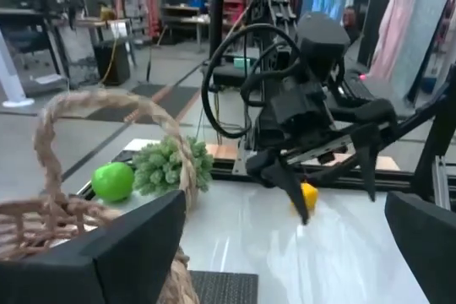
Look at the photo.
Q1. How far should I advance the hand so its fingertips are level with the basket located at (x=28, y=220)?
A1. 0.119m from the fingertips.

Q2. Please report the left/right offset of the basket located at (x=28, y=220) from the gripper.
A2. Approximately 0.230m left.

